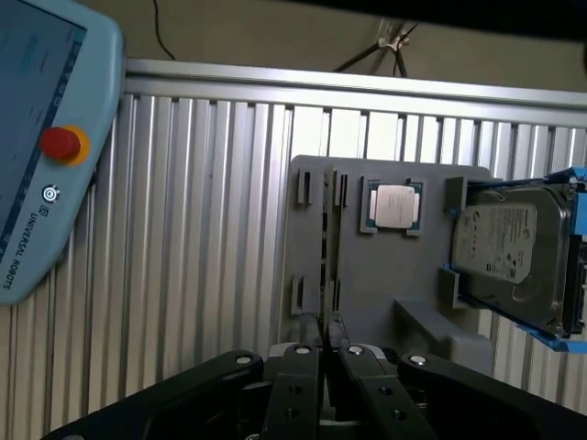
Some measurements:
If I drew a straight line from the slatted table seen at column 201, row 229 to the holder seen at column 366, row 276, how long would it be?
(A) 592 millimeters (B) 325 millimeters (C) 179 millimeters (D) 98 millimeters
(C) 179 millimeters
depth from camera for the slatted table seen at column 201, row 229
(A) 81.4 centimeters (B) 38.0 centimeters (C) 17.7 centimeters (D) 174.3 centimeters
(B) 38.0 centimeters
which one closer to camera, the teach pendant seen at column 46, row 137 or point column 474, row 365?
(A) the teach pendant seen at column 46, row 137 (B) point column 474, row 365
(B) point column 474, row 365
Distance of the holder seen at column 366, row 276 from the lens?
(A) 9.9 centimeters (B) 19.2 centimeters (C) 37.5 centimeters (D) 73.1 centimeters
(C) 37.5 centimeters
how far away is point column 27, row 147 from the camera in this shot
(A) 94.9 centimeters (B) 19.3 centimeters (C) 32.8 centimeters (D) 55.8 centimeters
(C) 32.8 centimeters
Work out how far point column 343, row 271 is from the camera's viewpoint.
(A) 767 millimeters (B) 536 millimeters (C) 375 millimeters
(C) 375 millimeters
